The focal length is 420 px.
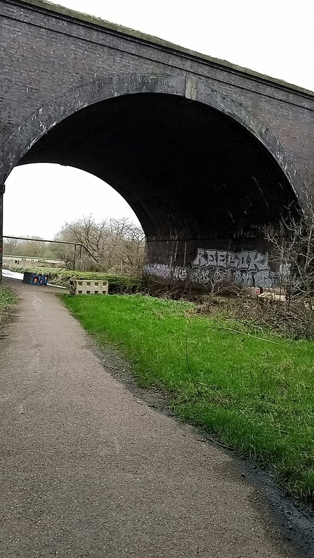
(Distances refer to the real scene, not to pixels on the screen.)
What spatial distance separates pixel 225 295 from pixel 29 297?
7.82 metres

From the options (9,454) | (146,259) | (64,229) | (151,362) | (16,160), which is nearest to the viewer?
(9,454)

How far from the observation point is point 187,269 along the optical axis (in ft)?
64.6

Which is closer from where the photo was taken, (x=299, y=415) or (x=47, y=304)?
(x=299, y=415)

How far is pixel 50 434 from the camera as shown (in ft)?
11.4

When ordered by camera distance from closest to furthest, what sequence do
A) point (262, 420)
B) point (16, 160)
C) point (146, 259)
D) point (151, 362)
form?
point (262, 420), point (151, 362), point (16, 160), point (146, 259)

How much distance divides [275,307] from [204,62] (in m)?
8.15

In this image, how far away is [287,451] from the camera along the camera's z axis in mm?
3219

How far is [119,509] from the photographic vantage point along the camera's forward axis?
8.05ft

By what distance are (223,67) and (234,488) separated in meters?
13.0

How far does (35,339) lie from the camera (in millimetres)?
7504

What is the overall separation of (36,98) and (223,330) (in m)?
7.47

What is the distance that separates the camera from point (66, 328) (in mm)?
8844

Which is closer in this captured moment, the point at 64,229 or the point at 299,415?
the point at 299,415

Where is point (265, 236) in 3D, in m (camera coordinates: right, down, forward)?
(4.12, -1.61, 15.72)

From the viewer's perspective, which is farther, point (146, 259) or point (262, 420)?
point (146, 259)

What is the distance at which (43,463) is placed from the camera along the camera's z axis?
2.97 m

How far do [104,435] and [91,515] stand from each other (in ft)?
3.74

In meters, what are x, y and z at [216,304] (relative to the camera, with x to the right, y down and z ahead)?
(1.77, 0.76, 12.43)

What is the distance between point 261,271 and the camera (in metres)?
15.9

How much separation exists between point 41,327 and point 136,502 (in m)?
6.76

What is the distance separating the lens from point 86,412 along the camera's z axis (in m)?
4.04

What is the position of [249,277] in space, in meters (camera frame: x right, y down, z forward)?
(3.67, -0.06, 16.47)
